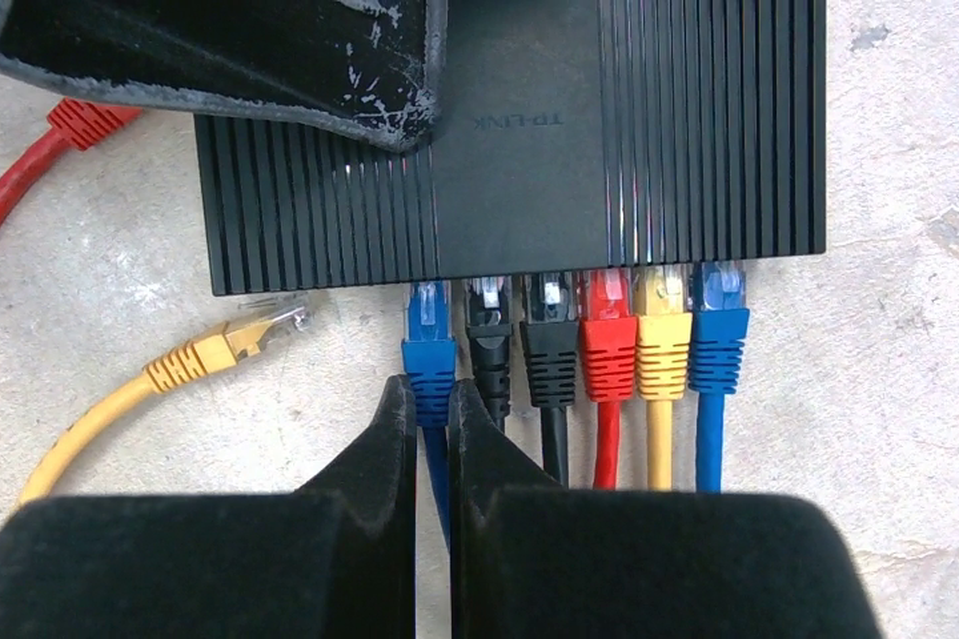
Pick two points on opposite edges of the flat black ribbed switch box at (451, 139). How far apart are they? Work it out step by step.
Physical span ≈ 13.8 cm
Edge pixels: (197, 157), (824, 114)
Span in pixels = √((824 - 197)² + (157 - 114)²) = 628 px
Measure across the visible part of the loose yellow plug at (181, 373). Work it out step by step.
Physical span ≈ 8.0 cm
Edge pixels: (30, 475), (272, 312)
Span in pixels = √((272 - 30)² + (475 - 312)²) = 292 px
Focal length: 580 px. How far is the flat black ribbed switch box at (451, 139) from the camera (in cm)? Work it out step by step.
Distance = focal length × physical span / span in pixels = 580 × 13.8 / 628 = 12.7 cm
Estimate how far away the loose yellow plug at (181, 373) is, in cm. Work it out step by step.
Distance = focal length × physical span / span in pixels = 580 × 8.0 / 292 = 15.9 cm
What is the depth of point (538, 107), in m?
0.125
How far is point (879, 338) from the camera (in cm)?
16.2
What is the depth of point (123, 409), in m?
0.151
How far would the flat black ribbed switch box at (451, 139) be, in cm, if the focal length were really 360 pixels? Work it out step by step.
Distance = focal length × physical span / span in pixels = 360 × 13.8 / 628 = 7.9 cm
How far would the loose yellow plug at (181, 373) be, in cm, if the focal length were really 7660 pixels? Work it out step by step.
Distance = focal length × physical span / span in pixels = 7660 × 8.0 / 292 = 209.9 cm
